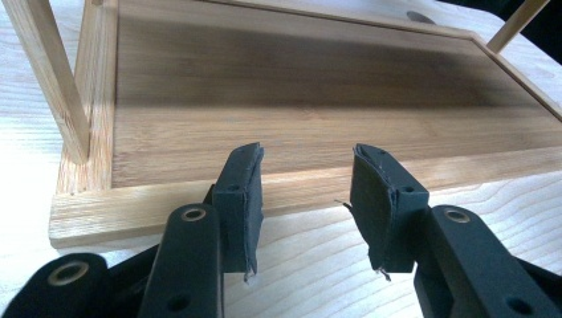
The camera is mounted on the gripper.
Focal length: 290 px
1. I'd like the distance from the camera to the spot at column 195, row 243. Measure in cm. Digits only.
6.2
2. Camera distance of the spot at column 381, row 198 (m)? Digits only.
0.081
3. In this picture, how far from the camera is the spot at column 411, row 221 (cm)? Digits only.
7.6
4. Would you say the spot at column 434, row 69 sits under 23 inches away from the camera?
yes
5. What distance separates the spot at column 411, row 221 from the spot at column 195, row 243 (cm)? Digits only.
5.5
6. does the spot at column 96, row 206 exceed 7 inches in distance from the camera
no
